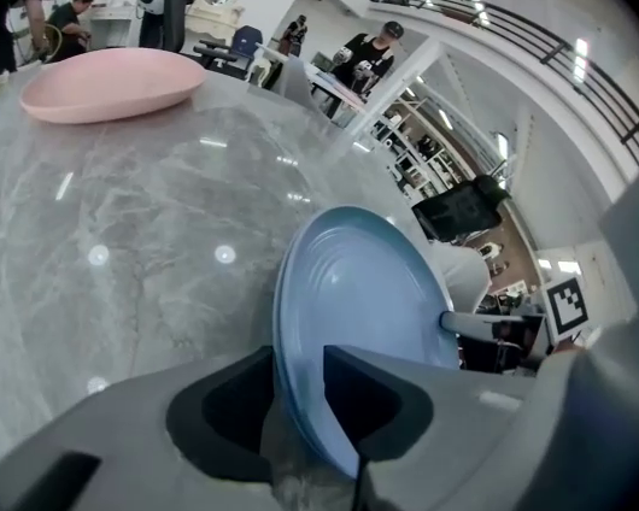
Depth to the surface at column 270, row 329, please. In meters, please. About 0.122 meters from the camera.
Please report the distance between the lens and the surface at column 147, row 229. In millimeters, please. That's 94 millimeters.
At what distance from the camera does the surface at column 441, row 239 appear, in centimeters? The camera is 113.3 centimeters from the surface at column 441, row 239.
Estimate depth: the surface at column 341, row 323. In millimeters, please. Estimated at 142 millimeters.
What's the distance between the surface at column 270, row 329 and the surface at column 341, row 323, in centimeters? Around 5.7 centimeters, point to point.
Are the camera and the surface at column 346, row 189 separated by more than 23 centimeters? yes
